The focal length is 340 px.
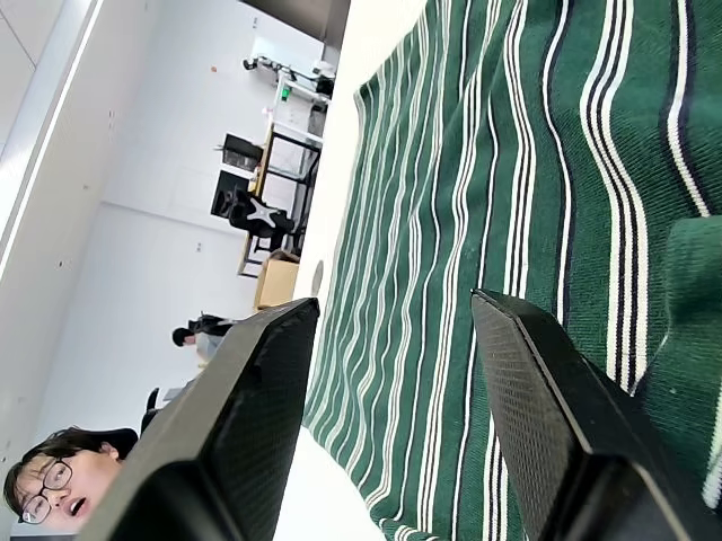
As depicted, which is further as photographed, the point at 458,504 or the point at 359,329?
the point at 359,329

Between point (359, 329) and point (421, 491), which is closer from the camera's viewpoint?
point (421, 491)

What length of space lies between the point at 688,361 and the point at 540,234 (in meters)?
0.067

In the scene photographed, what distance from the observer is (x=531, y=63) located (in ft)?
0.485

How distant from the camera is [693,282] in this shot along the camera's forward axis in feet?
0.251

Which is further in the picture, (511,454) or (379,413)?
(379,413)

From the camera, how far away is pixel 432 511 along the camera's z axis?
0.158m

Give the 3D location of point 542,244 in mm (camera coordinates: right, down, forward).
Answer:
(64, -17, 131)

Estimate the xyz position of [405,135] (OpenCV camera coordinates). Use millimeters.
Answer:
(28, -133, 295)

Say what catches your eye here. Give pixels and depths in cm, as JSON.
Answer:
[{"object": "cloth", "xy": [495, 168], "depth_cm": 16.5}]

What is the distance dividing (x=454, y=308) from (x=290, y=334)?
0.373ft

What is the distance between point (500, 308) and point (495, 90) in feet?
0.471

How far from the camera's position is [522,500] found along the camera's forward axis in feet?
0.236

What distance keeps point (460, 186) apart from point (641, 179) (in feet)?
0.329

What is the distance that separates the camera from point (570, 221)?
0.121m

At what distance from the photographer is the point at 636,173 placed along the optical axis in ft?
0.328

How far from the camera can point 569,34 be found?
0.135 metres

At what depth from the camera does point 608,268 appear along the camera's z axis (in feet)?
0.347
